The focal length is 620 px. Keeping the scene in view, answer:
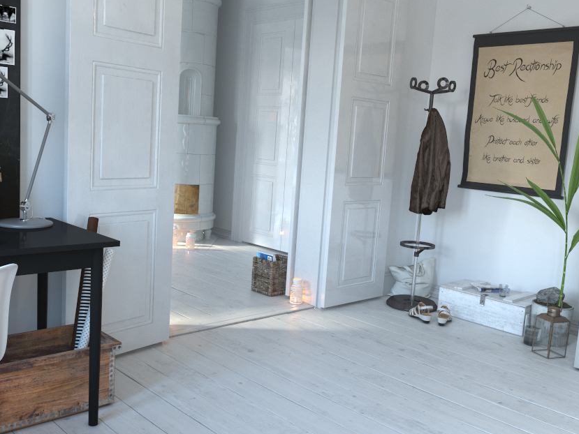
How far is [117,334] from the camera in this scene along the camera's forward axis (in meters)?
3.16

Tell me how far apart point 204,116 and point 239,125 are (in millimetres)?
466

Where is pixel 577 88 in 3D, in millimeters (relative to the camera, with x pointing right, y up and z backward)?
(1900, 851, -4169)

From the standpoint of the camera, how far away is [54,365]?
7.99ft

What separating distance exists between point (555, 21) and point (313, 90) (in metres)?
1.68

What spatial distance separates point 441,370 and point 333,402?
81 cm

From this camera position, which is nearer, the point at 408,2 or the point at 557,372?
the point at 557,372

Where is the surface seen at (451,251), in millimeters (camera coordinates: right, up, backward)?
(1267, -271, -4894)

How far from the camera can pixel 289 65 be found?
6147 millimetres

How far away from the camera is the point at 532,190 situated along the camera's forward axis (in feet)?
14.4

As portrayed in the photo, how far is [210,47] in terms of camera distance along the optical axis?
21.1 ft

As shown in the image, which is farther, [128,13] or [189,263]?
[189,263]

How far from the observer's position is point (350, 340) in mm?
3753

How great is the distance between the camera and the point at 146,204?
3203mm

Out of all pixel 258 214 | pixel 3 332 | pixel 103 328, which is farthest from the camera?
pixel 258 214

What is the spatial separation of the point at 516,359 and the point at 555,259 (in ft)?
3.35

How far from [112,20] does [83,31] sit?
18 cm

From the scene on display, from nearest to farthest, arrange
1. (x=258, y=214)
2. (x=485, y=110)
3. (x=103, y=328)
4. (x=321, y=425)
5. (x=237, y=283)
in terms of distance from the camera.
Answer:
(x=321, y=425), (x=103, y=328), (x=485, y=110), (x=237, y=283), (x=258, y=214)

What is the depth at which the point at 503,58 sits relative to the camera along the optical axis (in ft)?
14.7

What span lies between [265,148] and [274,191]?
18.6 inches

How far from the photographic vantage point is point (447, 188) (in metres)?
4.42

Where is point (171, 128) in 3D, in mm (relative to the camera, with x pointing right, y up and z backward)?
(-627, 473, -3272)

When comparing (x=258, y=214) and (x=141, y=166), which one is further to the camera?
(x=258, y=214)
